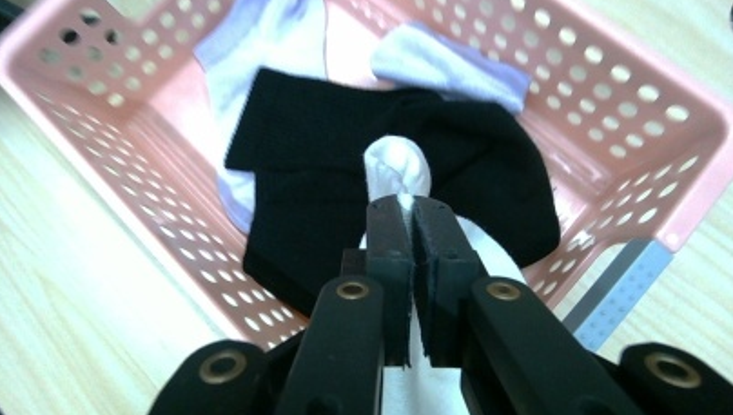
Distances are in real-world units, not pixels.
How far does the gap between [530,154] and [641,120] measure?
0.055m

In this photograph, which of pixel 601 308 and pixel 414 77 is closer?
pixel 601 308

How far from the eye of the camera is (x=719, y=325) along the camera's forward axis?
219mm

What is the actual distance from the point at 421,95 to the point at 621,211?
0.406 feet

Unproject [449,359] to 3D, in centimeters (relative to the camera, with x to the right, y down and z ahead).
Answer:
(1.7, 3.1, 8.0)

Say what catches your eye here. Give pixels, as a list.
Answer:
- white sock [398, 173]

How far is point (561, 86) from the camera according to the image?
21.3 centimetres

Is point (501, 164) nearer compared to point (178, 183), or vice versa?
point (501, 164)

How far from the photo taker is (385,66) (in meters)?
0.244

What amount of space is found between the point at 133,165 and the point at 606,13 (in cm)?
31.6

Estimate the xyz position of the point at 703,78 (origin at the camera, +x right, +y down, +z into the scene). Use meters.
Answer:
(0.214, -0.082, 0.246)

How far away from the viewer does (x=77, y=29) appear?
0.213 meters

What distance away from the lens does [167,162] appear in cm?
26.6

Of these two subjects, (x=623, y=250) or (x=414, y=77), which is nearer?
(x=623, y=250)

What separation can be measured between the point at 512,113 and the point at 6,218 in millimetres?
342

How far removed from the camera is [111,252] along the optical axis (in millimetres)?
261

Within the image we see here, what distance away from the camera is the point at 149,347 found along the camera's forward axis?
0.810 ft

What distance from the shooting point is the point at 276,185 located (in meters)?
0.227
